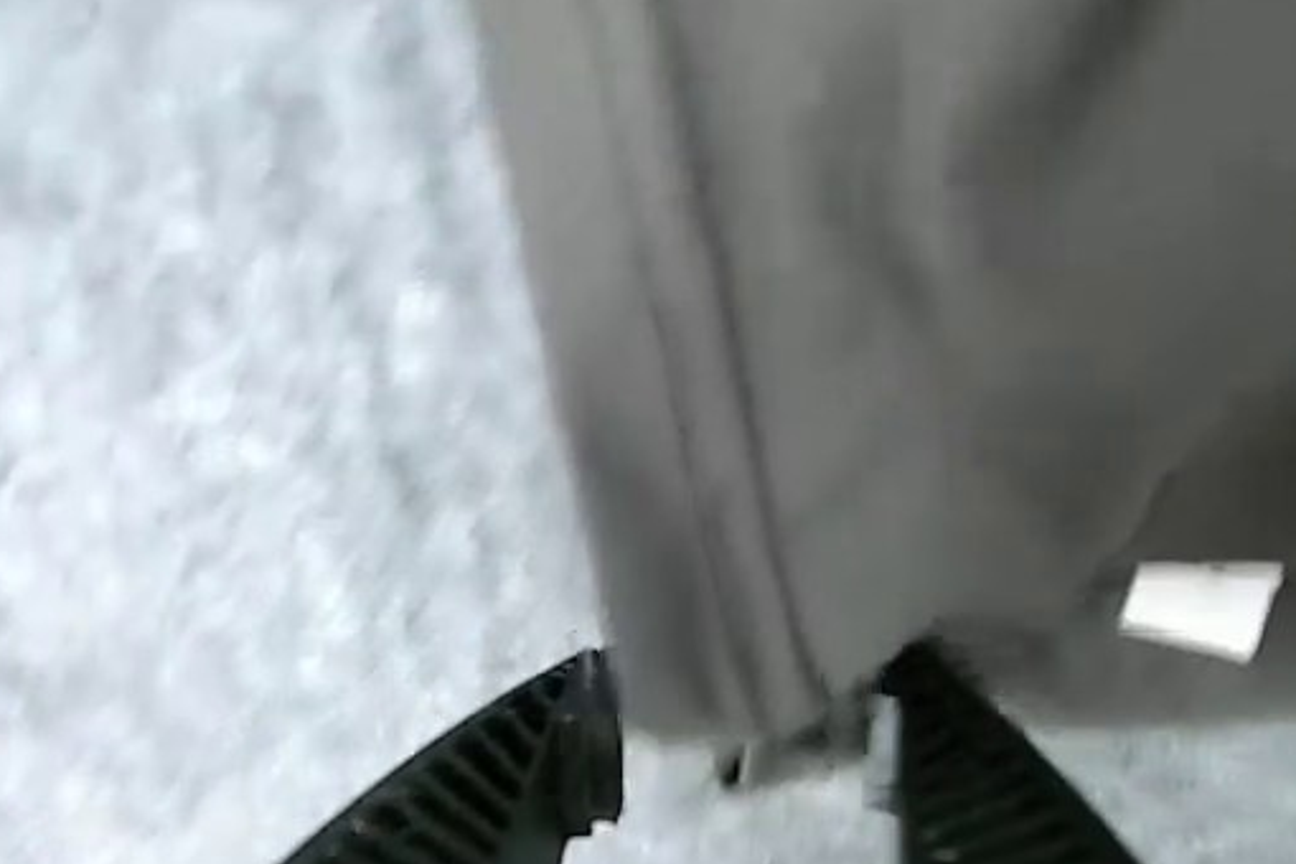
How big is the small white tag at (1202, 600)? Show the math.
True size ≈ 1.5 cm
Edge pixels: (1132, 583), (1265, 616)
Size in pixels = √((1265 − 1132)² + (616 − 583)²) = 137 px
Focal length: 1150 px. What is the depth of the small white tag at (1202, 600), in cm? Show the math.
Distance = focal length × true size ÷ size in pixels = 1150 × 1.5 ÷ 137 = 12.6 cm
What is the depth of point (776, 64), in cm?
10.6
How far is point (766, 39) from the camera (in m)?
0.105
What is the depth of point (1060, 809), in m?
0.099
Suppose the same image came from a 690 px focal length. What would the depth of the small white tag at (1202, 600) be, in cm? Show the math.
Distance = focal length × true size ÷ size in pixels = 690 × 1.5 ÷ 137 = 7.6 cm
